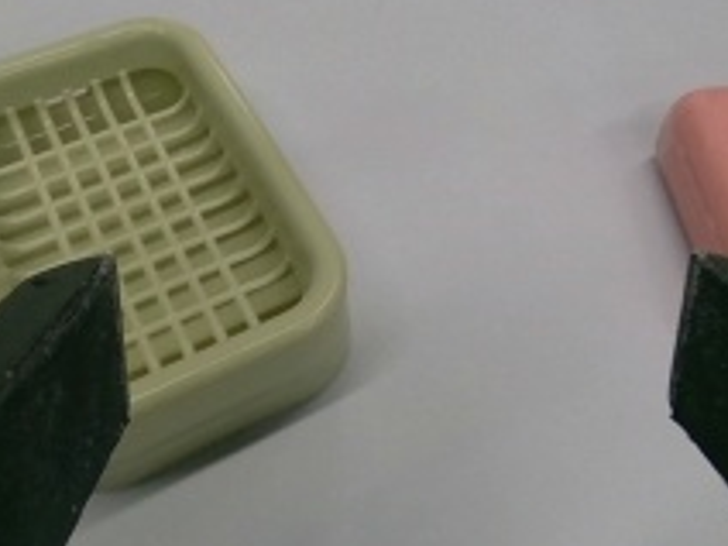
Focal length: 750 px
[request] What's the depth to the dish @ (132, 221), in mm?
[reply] ~199 millimetres
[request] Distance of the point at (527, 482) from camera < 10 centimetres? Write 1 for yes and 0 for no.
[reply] 0
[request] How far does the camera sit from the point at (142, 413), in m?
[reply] ~0.157 metres
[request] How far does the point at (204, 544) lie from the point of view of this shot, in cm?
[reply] ~17.0 centimetres
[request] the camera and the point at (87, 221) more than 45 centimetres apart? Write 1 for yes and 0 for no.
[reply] 0
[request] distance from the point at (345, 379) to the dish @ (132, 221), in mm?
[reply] ~71 millimetres
